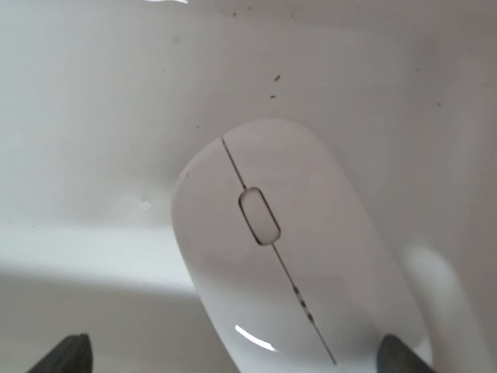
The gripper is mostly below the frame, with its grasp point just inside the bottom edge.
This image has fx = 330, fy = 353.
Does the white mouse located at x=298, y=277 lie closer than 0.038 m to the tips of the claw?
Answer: Yes.
